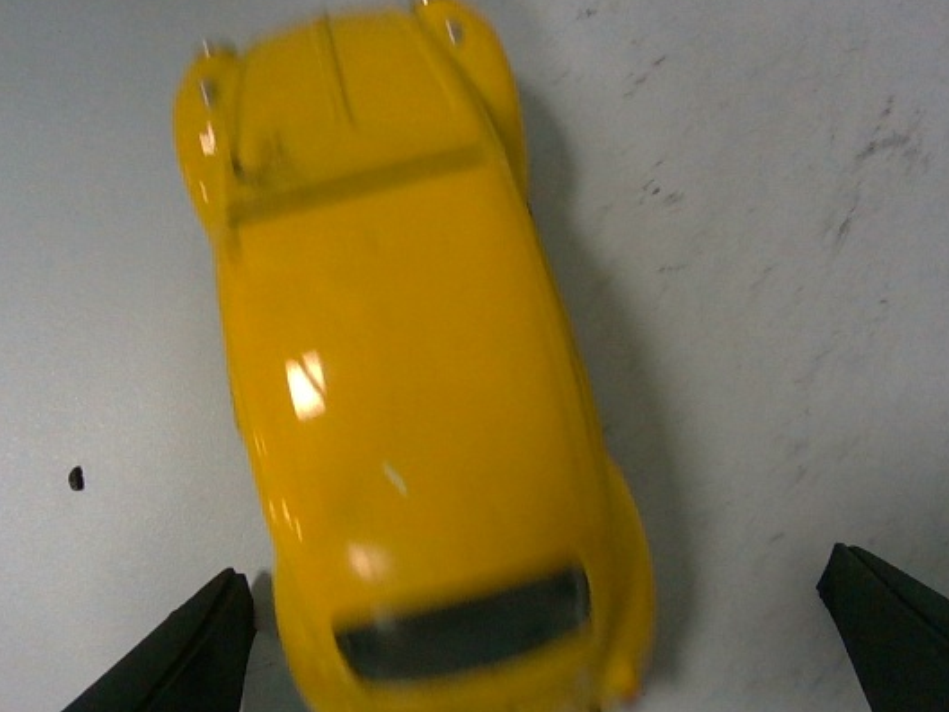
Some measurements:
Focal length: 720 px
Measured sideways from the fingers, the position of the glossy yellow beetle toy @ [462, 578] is six millimetres left.
